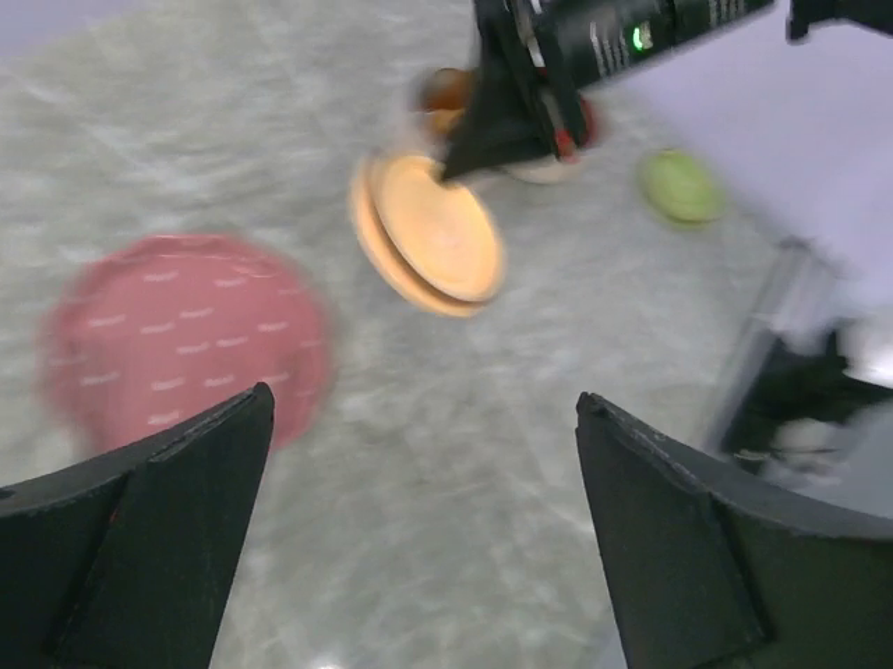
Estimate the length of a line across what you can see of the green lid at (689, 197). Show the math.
Real span ≈ 11.2 cm
Edge pixels: (649, 157), (712, 220)
Span in pixels = √((712 - 649)² + (220 - 157)²) = 89 px
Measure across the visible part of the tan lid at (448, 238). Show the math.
Real span ≈ 10.9 cm
Edge pixels: (387, 163), (493, 294)
Span in pixels = √((493 - 387)² + (294 - 163)²) = 169 px
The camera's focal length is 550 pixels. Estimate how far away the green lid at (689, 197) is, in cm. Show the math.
Distance = focal length · real span / span in pixels = 550 · 11.2 / 89 = 69.2 cm
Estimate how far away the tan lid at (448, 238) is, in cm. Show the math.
Distance = focal length · real span / span in pixels = 550 · 10.9 / 169 = 35.5 cm
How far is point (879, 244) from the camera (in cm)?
72.2
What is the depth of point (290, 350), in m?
0.44
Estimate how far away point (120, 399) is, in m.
0.39
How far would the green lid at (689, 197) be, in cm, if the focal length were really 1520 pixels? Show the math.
Distance = focal length · real span / span in pixels = 1520 · 11.2 / 89 = 191.3 cm
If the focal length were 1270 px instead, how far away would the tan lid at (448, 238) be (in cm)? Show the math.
Distance = focal length · real span / span in pixels = 1270 · 10.9 / 169 = 81.9 cm
